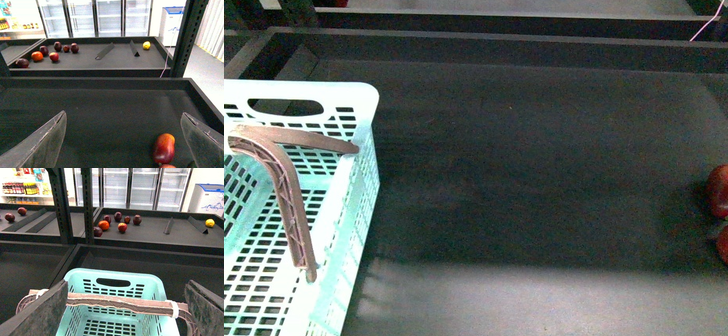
[request] In this picture, how far from the camera is the point at [147, 305]? Give it in centimetres.
[reply] 26.9 centimetres
[request] how much behind the point at [49, 300] is the point at [114, 314]
Give it in centimetres.
[reply] 44.3 centimetres
[request] What's the z-distance of the yellow fruit at pixel [210, 223] from the camera? Give it in centimetres.
[reply] 134.4 centimetres
[request] What's the range from the camera to the point at [137, 218]? Give it in centimetres.
[reply] 133.6 centimetres
[request] If you measured straight from the point at [140, 282] to the yellow fruit at pixel [210, 223] with a ruler, what would you get? Give it in centimetres.
[reply] 127.7 centimetres
[request] Could you estimate how far the point at [140, 282] is from the camera? Give it in centimetres.
[reply] 45.2 centimetres
[request] Tell me if the point at [97, 212] is beyond 93 centimetres from the camera.
[reply] yep
[request] So how far away from us is the point at [166, 302] in this picture? Give it in centimetres.
[reply] 28.2 centimetres
